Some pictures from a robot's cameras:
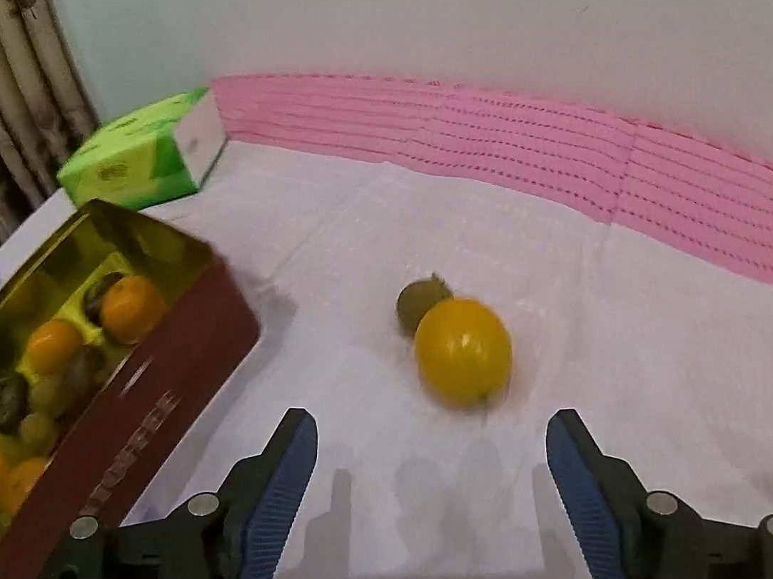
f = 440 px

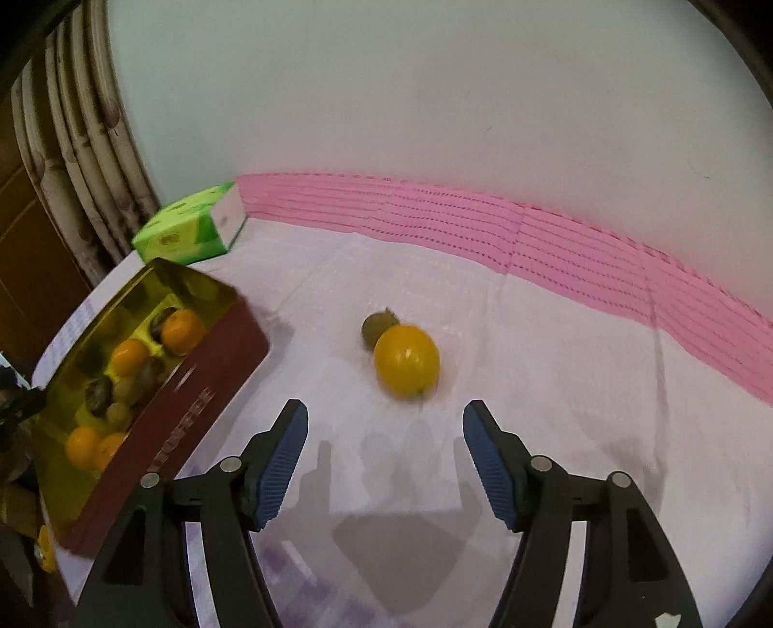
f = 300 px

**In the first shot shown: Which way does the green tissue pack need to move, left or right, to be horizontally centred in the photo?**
Right

